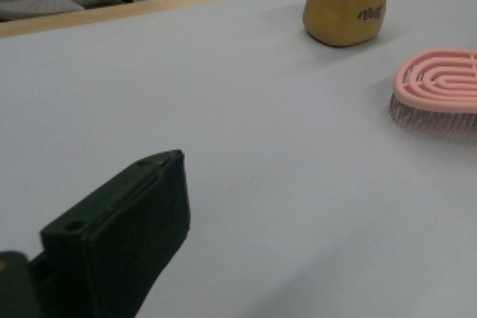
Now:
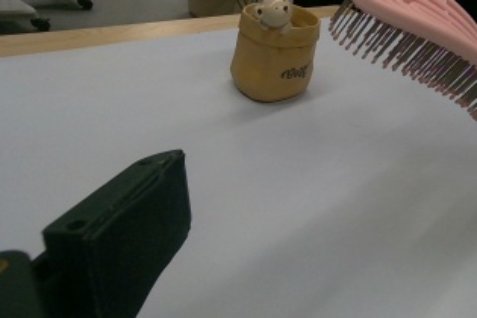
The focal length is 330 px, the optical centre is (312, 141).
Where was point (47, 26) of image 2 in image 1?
hidden
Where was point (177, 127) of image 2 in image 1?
[264, 72]
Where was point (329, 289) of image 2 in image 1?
[449, 204]
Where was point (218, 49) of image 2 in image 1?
[282, 5]
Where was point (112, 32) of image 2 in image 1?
[177, 0]
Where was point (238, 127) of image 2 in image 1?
[321, 70]
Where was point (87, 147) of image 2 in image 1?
[187, 91]
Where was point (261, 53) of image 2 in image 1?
out of view
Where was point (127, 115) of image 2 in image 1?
[216, 64]
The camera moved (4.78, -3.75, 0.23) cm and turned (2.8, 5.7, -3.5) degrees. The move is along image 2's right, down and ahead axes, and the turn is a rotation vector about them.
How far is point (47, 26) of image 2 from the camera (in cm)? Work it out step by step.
Same point in image 1: hidden, so can't triangulate
Depth by eye ≈ 157.0 cm
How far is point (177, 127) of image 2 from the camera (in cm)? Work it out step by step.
Same point in image 1: (264, 72)
Lens distortion: small
With the camera's turn undone = (264, 72) rotated by (-2.8, -5.7, 3.5) degrees = (234, 84)
Shift in x = 234 − 177 = 57 px
Pixels from centre = 234 − 312 = -78 px
Depth = (focal length × move right − pixels from centre × move ahead) / shift = (330 × 4.78 − (-78) × 0.23) / 57 = (1577.4 − (-17.94)) / 57 = 1595.34 / 57 = 28.0 cm
